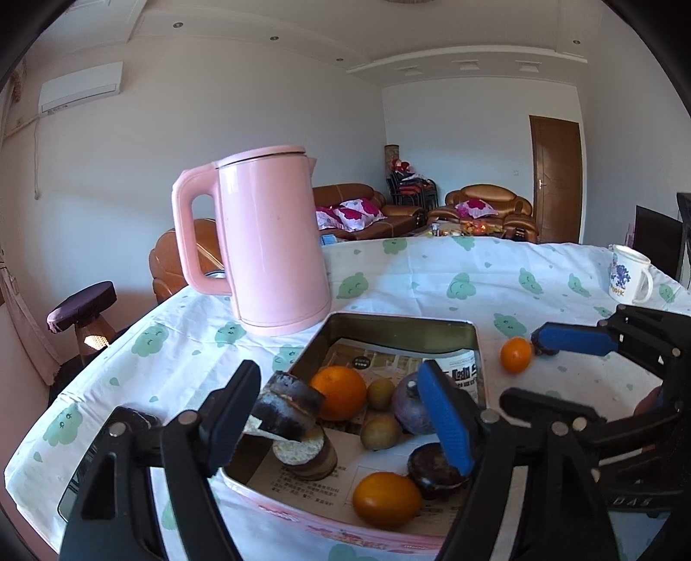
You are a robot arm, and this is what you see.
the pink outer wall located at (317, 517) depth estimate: 3.6 inches
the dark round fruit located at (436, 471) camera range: 4.7 inches
